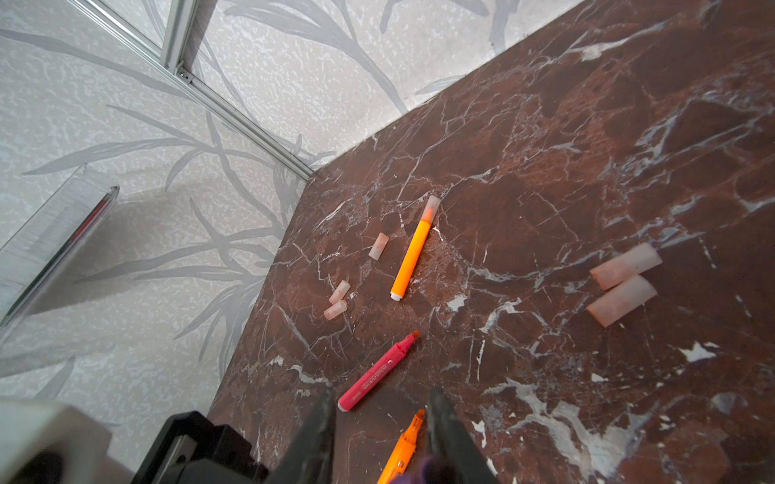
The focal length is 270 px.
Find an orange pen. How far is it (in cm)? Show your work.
Location: (424, 227)
Edge pixels: (394, 300), (435, 196)
Apparent size = √((435 − 394)² + (300 − 196)²) = 112 px
True size ≈ 13.5 cm
Distance = focal length × true size / apparent size = 270 × 13.5 / 112 = 32.5 cm
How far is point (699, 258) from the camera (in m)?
0.17
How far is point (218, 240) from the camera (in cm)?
68.2
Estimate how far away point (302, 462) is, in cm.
6.3
